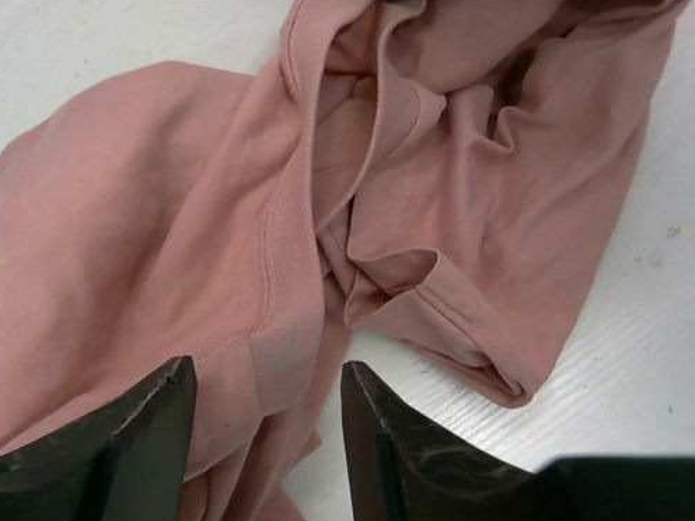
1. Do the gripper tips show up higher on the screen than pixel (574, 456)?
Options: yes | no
yes
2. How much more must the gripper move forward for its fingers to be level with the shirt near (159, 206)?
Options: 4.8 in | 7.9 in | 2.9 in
2.9 in
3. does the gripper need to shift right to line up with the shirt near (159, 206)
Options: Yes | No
No
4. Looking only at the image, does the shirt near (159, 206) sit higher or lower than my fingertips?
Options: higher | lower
higher
